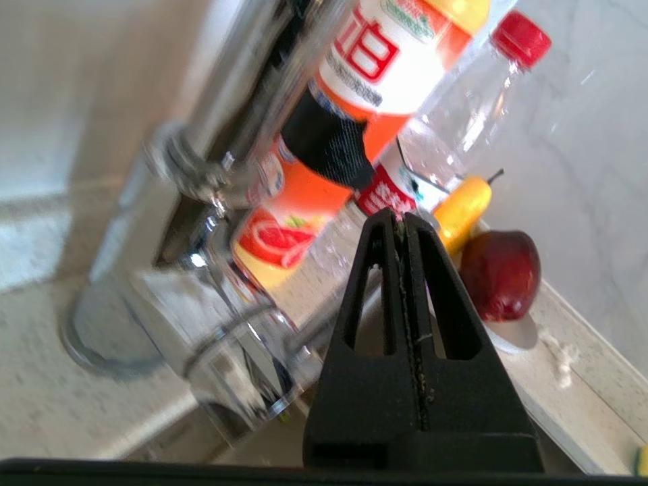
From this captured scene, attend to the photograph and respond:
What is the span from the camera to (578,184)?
1.354 ft

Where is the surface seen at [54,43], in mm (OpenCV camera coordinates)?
(-97, -72, 164)

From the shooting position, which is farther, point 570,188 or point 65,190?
point 570,188

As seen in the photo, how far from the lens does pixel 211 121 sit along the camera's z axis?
14.3 centimetres

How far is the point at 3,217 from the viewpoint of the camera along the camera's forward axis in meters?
0.185

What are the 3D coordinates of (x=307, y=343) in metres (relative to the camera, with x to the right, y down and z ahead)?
(-0.006, 0.036, 0.159)

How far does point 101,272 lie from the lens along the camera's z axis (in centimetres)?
17.7

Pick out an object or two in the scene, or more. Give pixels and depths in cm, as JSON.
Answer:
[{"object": "yellow fruit", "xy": [461, 210], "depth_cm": 40.6}, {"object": "faucet", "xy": [207, 169], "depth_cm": 15.0}, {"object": "red fruit", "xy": [500, 274], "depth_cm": 38.1}]

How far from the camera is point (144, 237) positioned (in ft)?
0.531

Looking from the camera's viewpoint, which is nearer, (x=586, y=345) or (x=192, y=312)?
(x=192, y=312)

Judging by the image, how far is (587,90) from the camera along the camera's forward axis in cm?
38.8

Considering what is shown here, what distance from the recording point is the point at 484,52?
0.809ft

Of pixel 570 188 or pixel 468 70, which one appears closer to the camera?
pixel 468 70

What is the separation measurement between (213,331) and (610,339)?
17.55 inches

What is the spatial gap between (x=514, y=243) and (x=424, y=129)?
183 millimetres

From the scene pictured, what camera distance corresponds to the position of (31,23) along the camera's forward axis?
0.155 meters

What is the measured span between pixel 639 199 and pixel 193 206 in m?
0.417

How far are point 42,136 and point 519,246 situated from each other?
0.361 m
